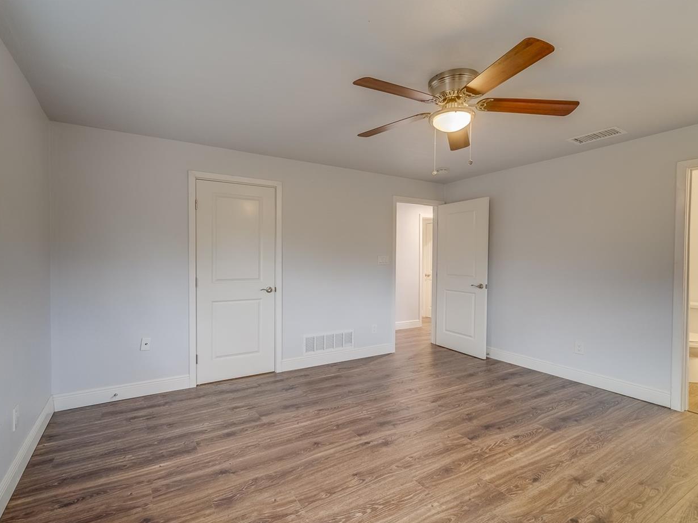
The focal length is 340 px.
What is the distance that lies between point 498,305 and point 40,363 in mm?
4705

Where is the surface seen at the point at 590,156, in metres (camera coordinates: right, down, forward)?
(2.44, -1.06, 3.61)

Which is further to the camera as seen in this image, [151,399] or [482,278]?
[482,278]

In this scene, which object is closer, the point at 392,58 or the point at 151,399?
the point at 392,58

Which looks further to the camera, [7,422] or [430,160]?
[430,160]

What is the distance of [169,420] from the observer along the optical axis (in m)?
2.58

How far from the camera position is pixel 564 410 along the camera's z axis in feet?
9.73

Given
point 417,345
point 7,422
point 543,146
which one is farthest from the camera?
point 417,345

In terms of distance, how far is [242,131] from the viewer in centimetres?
298

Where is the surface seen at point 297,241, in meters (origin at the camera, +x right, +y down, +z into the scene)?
(-0.62, -0.23, 3.90)

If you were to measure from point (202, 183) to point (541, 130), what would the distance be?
317cm

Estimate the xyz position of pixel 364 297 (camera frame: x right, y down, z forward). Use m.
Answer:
(0.19, 0.49, 4.44)

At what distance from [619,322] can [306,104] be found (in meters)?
3.54

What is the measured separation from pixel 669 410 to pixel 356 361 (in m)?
2.94

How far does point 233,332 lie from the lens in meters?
3.55

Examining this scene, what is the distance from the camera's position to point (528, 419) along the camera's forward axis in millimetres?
2777

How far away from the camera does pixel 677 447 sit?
242 centimetres

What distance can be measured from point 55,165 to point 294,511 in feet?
10.5

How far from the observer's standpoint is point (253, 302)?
3665mm

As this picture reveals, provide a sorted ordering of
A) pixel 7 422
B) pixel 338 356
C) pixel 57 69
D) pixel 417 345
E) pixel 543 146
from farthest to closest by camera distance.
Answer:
1. pixel 417 345
2. pixel 338 356
3. pixel 543 146
4. pixel 57 69
5. pixel 7 422

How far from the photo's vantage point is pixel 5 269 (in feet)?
5.49

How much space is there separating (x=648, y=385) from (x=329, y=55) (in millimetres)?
3869

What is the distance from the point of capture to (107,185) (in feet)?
9.51
